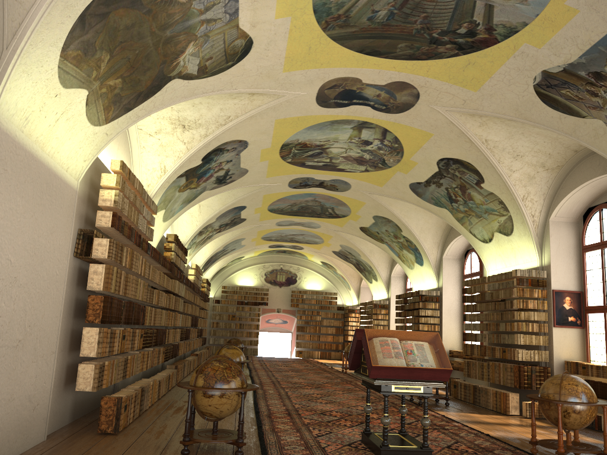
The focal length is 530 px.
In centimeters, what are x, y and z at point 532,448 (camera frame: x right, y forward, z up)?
(395, 906, -363)

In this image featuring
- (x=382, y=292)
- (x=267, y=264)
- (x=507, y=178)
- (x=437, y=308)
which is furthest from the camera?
(x=267, y=264)

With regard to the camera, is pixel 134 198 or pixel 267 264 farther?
pixel 267 264

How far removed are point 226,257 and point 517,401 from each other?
82.0ft

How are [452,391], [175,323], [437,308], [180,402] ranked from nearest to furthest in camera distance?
[180,402], [452,391], [175,323], [437,308]

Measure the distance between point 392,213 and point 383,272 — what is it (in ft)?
30.0

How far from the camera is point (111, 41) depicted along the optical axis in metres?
7.26

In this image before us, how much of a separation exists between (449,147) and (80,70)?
32.8 feet

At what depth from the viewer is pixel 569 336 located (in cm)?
1401

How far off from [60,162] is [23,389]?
3340 millimetres

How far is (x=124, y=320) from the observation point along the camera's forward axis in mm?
10589

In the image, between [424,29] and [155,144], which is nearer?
[424,29]

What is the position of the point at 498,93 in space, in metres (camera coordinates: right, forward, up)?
(4.16, 11.20, 3.07)

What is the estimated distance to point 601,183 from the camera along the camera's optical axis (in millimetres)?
13080

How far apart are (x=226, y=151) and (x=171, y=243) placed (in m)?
4.32

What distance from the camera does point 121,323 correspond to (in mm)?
10361

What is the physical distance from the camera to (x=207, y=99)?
1183 centimetres

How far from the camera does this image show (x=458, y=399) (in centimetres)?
1684

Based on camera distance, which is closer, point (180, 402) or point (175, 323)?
point (180, 402)

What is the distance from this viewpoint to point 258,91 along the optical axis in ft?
38.0

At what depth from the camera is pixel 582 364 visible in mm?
13044

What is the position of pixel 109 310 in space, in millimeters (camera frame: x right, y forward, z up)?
(-3440, 9342, -1294)

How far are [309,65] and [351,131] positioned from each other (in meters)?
4.14
